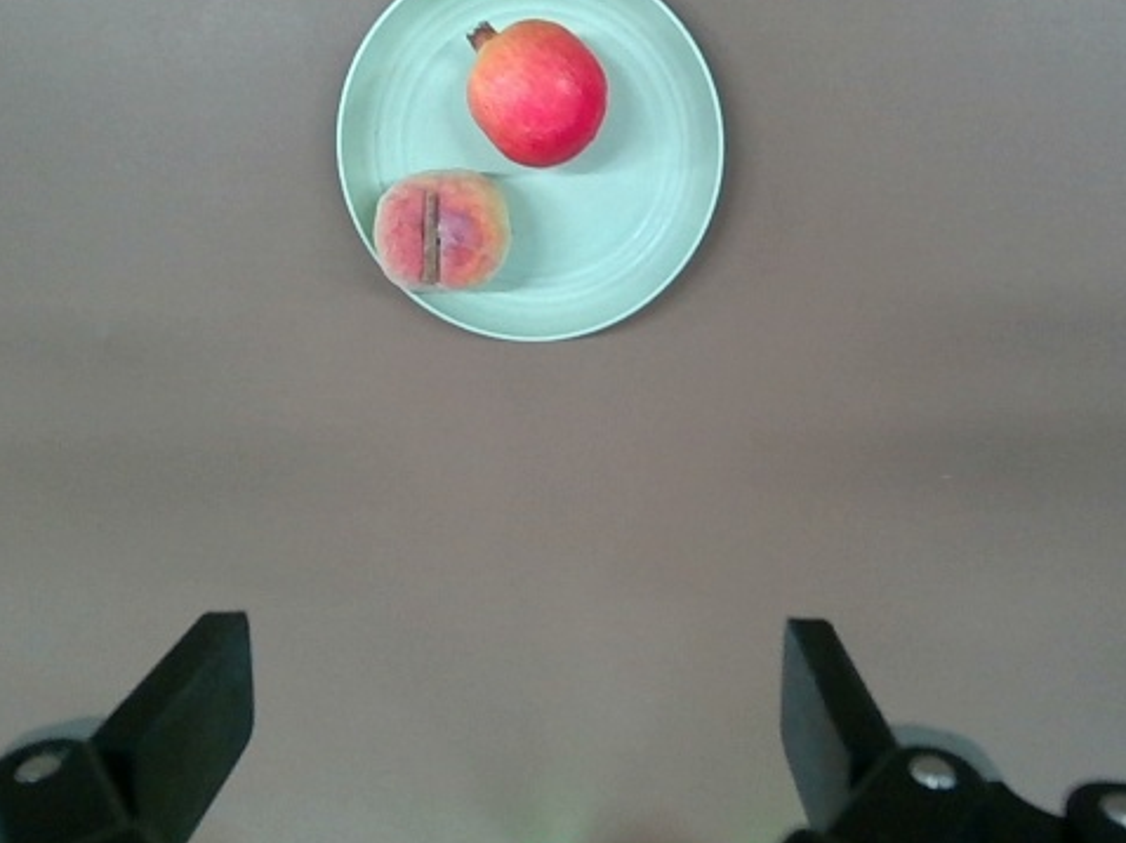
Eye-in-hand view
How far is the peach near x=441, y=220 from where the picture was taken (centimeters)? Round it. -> About 50 cm
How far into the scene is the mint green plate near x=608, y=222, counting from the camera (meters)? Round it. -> About 0.55 m
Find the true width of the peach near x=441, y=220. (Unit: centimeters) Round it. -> About 7 cm
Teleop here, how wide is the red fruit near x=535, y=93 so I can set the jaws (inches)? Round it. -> About 3 in
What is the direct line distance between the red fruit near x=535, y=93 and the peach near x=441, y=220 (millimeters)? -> About 86 mm
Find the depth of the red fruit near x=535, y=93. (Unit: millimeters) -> About 481 mm
